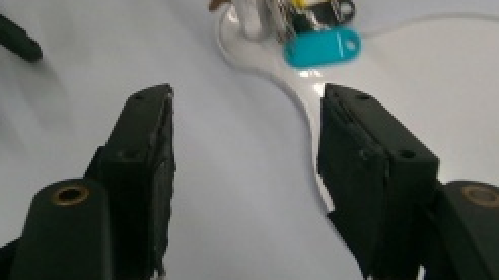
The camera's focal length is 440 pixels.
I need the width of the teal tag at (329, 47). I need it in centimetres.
approx. 2 cm
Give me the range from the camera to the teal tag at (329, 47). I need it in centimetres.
approx. 28 cm
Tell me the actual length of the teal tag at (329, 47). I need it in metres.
approx. 0.05 m
